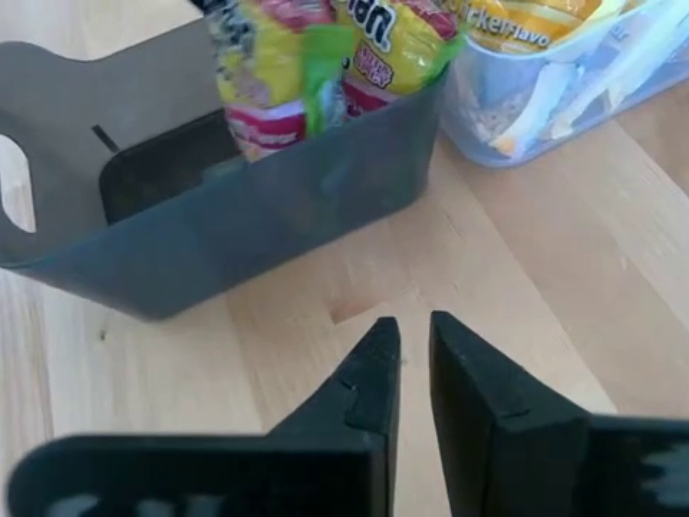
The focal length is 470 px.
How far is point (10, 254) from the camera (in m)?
0.173
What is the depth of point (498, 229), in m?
0.235
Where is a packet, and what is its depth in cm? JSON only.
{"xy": [408, 36], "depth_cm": 15.6}
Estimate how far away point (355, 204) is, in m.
0.217
